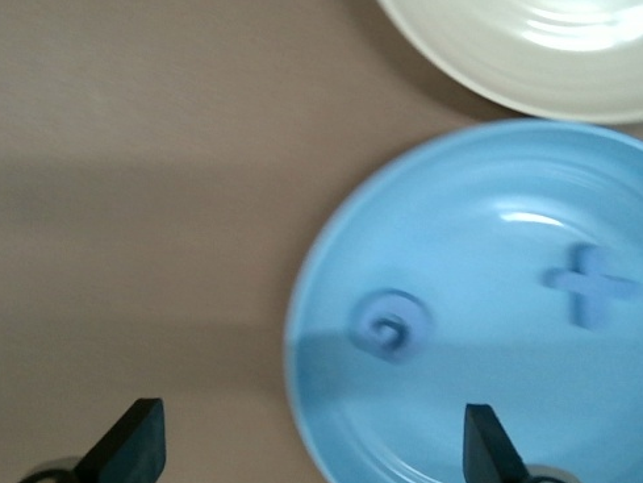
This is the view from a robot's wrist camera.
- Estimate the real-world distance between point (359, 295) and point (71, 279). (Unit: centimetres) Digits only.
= 13.6
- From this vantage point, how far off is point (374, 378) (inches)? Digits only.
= 9.1
